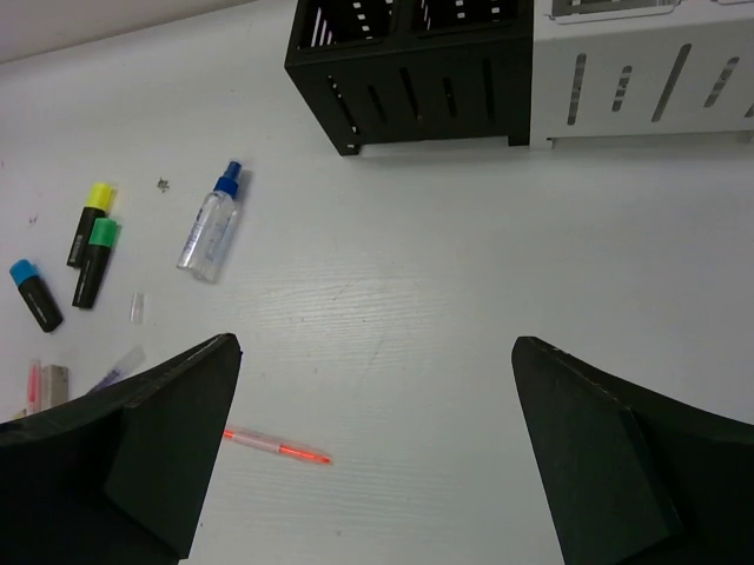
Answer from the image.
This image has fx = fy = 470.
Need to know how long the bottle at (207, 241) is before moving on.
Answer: Approximately 12.9 cm
